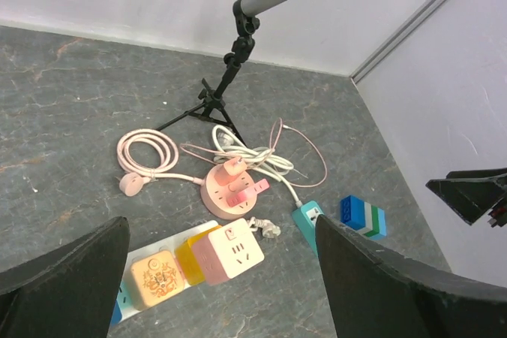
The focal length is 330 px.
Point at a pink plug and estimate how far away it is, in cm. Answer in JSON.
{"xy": [249, 193], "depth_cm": 51.9}
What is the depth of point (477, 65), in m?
0.755
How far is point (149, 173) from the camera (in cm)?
53.0
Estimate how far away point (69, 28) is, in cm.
62.1
